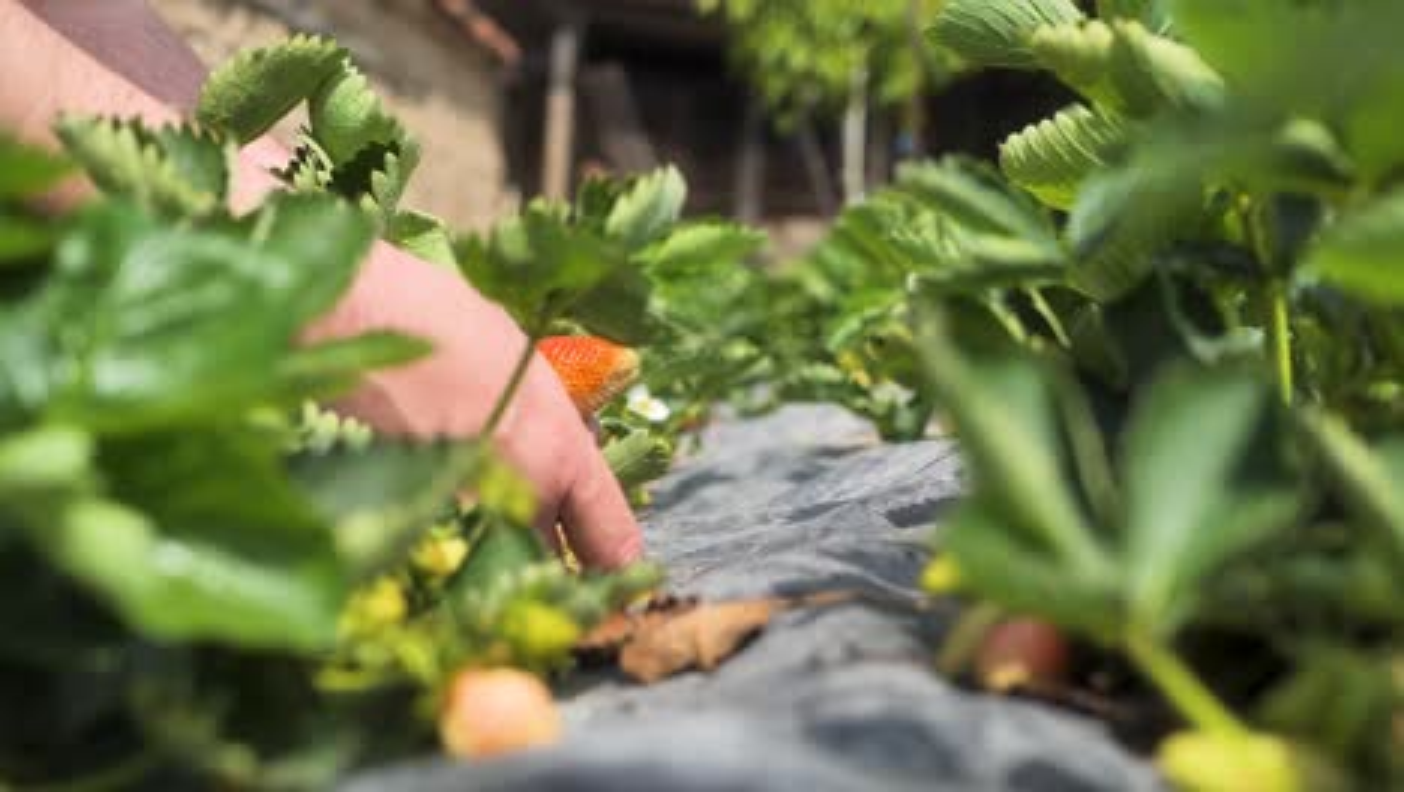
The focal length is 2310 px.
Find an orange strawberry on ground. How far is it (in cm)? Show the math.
Position in the image: (496, 712)
Opposite edges: (439, 718), (559, 712)
Size in pixels = sqrt((559 - 439)^2 + (718 - 712)^2) = 120 px
Physical size ≈ 2.4 cm
Distance = focal length * physical size / size in pixels = 2310 * 2.4 / 120 = 46.2 cm
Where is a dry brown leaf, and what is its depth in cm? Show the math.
Position in the image: (688, 631)
Opposite edges: (580, 655), (856, 595)
Size in pixels = sqrt((856 - 580)^2 + (655 - 595)^2) = 282 px
Physical size ≈ 6.8 cm
Distance = focal length * physical size / size in pixels = 2310 * 6.8 / 282 = 55.7 cm
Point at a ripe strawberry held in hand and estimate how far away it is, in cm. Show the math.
Position in the image: (589, 370)
Opposite edges: (538, 346), (628, 385)
Size in pixels = sqrt((628 - 538)^2 + (385 - 346)^2) = 98 px
Physical size ≈ 3.2 cm
Distance = focal length * physical size / size in pixels = 2310 * 3.2 / 98 = 75.4 cm
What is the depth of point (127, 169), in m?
0.51
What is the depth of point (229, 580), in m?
0.45
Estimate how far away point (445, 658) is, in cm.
48.7
